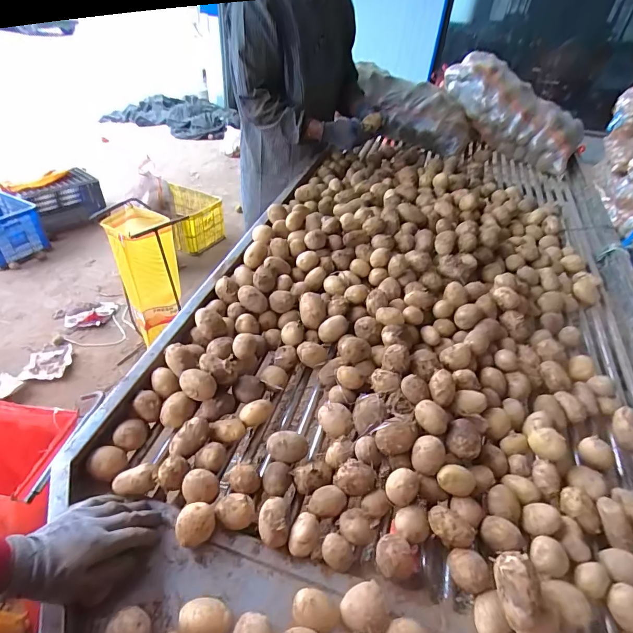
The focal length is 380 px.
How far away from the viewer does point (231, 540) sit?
55.7 centimetres

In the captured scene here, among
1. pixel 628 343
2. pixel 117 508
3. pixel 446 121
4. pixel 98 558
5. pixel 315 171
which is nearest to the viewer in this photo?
pixel 98 558

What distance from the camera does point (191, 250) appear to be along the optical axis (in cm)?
276.5

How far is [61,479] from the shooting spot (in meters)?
0.56

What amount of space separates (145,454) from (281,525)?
0.28 metres

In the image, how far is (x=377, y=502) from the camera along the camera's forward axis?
1.903ft

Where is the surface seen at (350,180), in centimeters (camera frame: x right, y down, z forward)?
(11.8, -47.6, 132.7)

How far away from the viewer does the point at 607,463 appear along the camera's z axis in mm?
639

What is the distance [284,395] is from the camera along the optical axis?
0.76 m

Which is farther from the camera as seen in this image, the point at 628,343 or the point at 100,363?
the point at 100,363

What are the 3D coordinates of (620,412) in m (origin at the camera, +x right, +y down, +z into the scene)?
(0.564, 0.178, 0.703)

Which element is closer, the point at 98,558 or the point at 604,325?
the point at 98,558

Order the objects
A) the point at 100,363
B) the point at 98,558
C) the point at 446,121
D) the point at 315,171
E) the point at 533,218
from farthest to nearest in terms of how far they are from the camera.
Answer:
the point at 100,363 → the point at 446,121 → the point at 315,171 → the point at 533,218 → the point at 98,558

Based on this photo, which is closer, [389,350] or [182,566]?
[182,566]

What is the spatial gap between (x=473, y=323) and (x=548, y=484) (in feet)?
1.10

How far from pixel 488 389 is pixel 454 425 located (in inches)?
5.61

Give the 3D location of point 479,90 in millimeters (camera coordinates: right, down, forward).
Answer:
(669, -923, 1550)

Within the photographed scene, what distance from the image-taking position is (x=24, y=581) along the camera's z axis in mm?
432

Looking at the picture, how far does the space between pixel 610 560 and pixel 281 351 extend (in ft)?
2.01

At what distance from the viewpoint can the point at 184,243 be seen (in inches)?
106.86

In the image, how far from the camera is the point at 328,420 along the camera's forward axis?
2.232 ft

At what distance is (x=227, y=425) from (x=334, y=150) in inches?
45.16

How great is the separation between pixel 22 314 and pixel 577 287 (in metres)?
2.67
